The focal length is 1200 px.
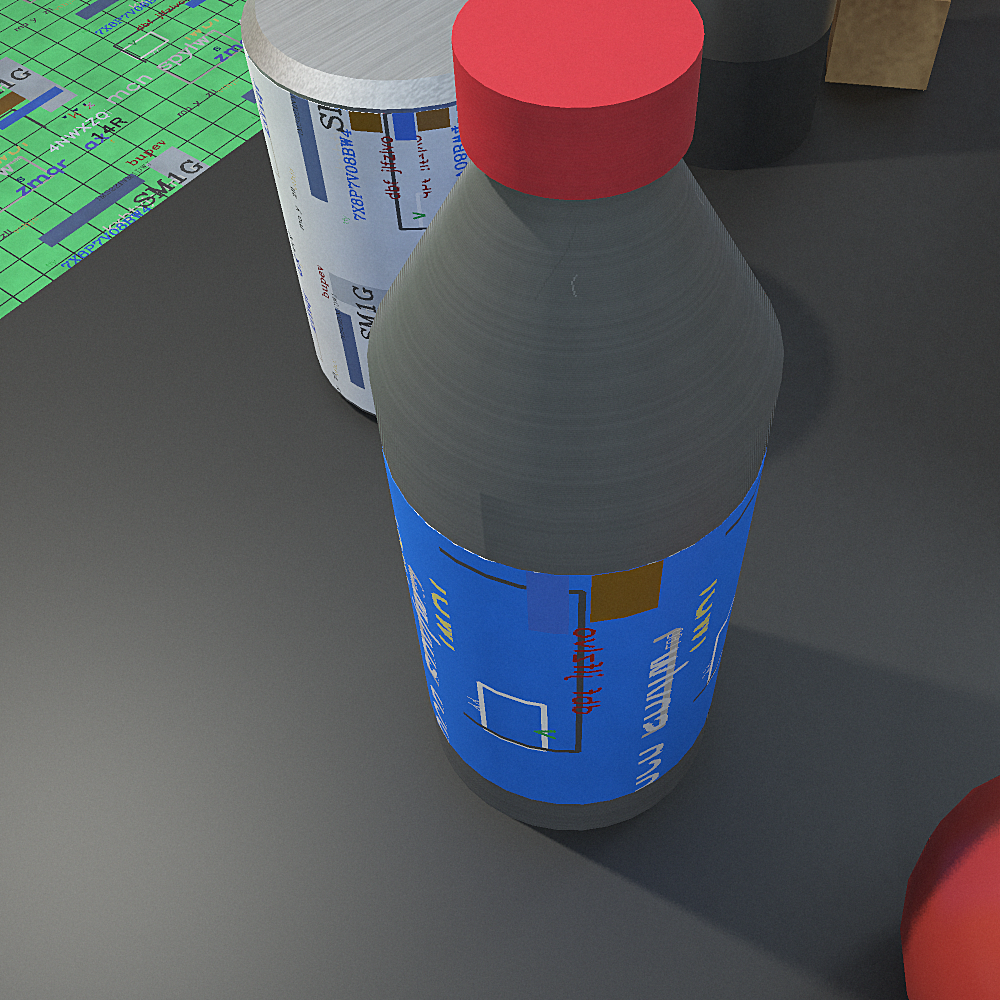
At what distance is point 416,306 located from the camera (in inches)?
6.70

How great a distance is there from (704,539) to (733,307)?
0.037 metres

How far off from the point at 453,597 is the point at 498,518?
1.23 inches

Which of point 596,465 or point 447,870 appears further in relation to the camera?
point 447,870

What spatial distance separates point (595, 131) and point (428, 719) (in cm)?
17.4

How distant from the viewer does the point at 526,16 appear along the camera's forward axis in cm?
14.5

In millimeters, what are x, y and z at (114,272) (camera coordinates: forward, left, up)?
(377, 121, 71)

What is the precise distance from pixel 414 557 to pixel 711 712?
4.18 inches

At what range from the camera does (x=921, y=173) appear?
1.276 ft

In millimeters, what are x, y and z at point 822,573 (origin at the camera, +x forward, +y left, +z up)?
(301, -81, -18)

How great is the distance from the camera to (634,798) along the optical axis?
0.841 ft

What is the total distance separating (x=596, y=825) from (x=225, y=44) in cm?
155.6

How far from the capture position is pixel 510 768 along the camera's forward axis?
9.61 inches

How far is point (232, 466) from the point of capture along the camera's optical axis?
1.079 feet

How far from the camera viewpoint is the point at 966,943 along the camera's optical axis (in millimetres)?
197

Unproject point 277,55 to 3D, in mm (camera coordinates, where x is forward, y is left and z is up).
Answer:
(254, 47, 94)

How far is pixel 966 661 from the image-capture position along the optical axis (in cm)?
28.5

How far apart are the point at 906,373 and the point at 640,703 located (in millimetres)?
165

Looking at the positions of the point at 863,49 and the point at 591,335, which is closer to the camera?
the point at 591,335

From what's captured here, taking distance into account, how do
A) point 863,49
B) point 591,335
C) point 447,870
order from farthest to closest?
point 863,49
point 447,870
point 591,335

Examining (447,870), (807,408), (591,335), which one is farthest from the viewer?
(807,408)

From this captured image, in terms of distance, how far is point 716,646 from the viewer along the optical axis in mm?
228

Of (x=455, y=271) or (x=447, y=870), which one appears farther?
(x=447, y=870)
